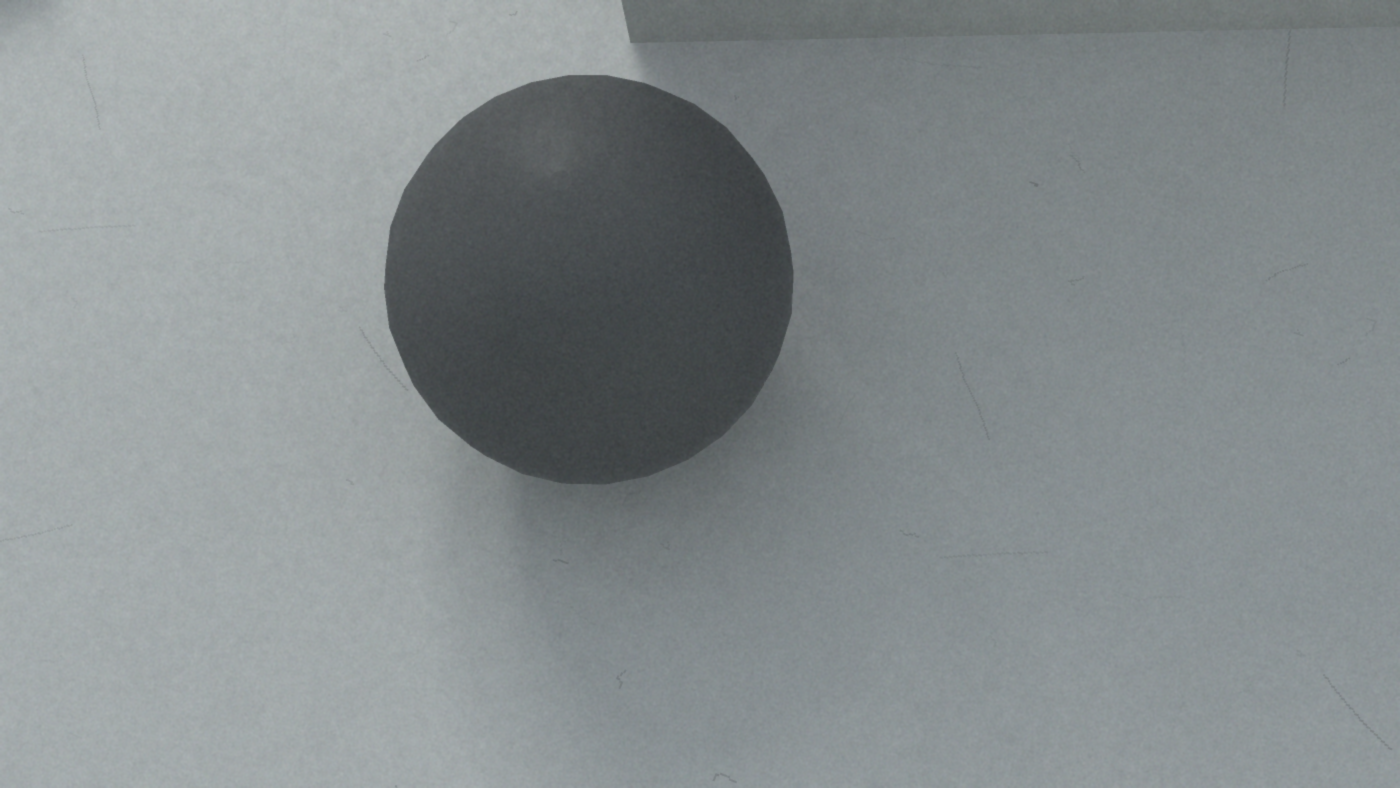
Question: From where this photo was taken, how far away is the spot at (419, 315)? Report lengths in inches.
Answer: 13.2 in

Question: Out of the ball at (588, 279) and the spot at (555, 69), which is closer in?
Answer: the ball at (588, 279)

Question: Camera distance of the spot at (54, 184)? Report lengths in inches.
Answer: 15.8 in

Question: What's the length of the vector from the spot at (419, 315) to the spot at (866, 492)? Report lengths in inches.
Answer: 2.9 in

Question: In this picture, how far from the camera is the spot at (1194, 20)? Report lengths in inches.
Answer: 15.4 in

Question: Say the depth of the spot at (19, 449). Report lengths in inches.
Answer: 15.0 in

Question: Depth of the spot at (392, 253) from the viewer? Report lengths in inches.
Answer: 13.5 in

